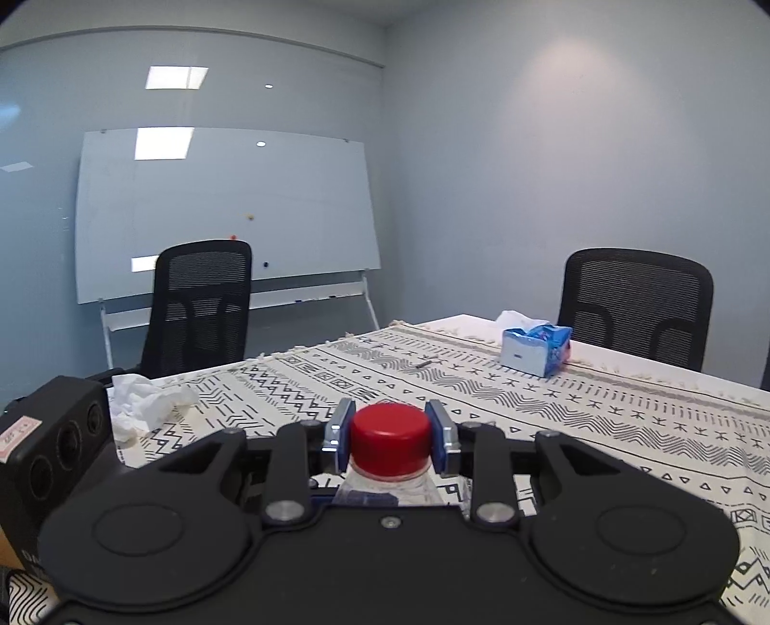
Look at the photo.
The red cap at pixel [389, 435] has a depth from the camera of 10 centimeters.
